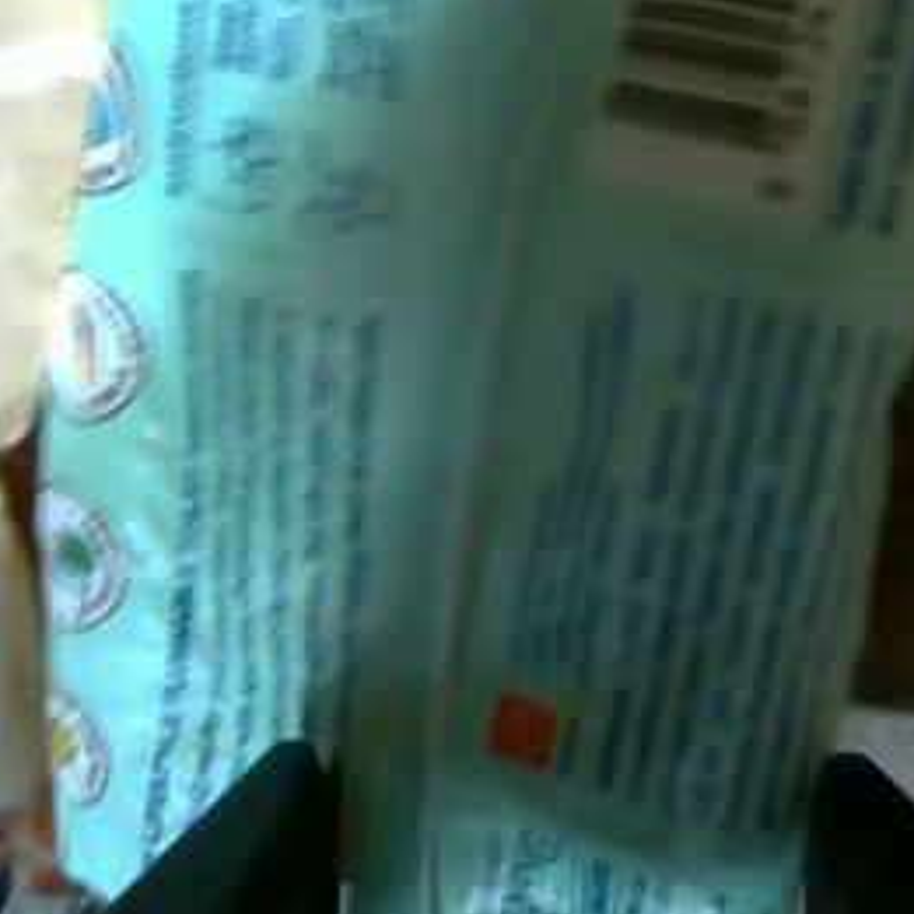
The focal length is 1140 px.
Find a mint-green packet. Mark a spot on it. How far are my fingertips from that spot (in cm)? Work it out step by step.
Where the fingertips would meet: at (600, 807), depth ≈ 9.5 cm
Mint-green packet: at (579, 29), depth ≈ 6.9 cm
Ahead = object depth - fingertip depth = 6.9 - 9.5 = -2.6 cm
Right of the fingertips ≈ -0.1 cm
Down from the fingertips ≈ -5.7 cm
Distance = √(ahead² + right² + down²) = √((-2.6)² + (-0.1)² + (-5.7)²) = 6.3 cm
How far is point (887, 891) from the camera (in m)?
0.073
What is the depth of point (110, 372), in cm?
8.5
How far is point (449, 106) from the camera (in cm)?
7.2
